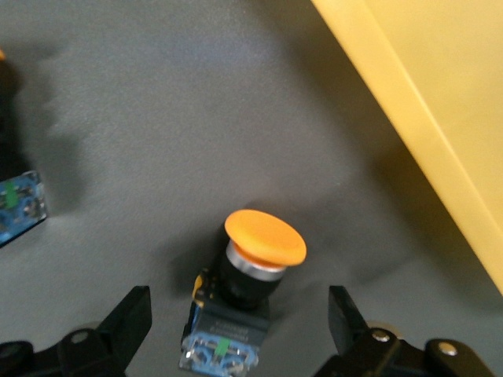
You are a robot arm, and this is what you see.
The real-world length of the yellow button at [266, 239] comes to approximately 4.0cm.
